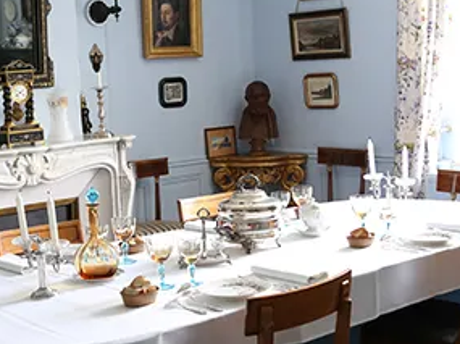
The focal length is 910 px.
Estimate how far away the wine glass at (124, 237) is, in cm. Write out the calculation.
Edges: (122, 217), (128, 264)
Actual size ~ 18.3 cm
Size in pixels = sqrt((128 - 122)**2 + (264 - 217)**2) = 47 px
Distance = focal length * actual size / size in pixels = 910 * 18.3 / 47 = 354.3 cm
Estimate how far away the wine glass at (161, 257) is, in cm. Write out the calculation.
Edges: (151, 235), (164, 289)
Actual size ~ 21.0 cm
Size in pixels = sqrt((164 - 151)**2 + (289 - 235)**2) = 56 px
Distance = focal length * actual size / size in pixels = 910 * 21.0 / 56 = 341.2 cm
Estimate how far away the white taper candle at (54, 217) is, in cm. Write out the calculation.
Edges: (49, 190), (56, 245)
Actual size ~ 20.4 cm
Size in pixels = sqrt((56 - 49)**2 + (245 - 190)**2) = 55 px
Distance = focal length * actual size / size in pixels = 910 * 20.4 / 55 = 337.5 cm
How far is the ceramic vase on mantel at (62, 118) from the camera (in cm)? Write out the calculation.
Edges: (55, 93), (62, 143)
Actual size ~ 31.1 cm
Size in pixels = sqrt((62 - 55)**2 + (143 - 93)**2) = 50 px
Distance = focal length * actual size / size in pixels = 910 * 31.1 / 50 = 566.0 cm
